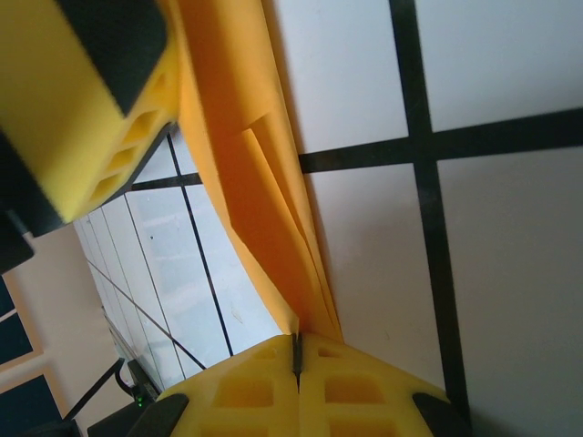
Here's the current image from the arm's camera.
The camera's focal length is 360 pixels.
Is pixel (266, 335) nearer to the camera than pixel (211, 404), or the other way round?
Pixel (211, 404)
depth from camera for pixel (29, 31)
Approx. 6.6 centimetres
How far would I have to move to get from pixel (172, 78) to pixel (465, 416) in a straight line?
Approx. 8.5 centimetres
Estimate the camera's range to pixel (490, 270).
Approx. 5.0 centimetres
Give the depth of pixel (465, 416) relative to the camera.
Approx. 6.1 centimetres
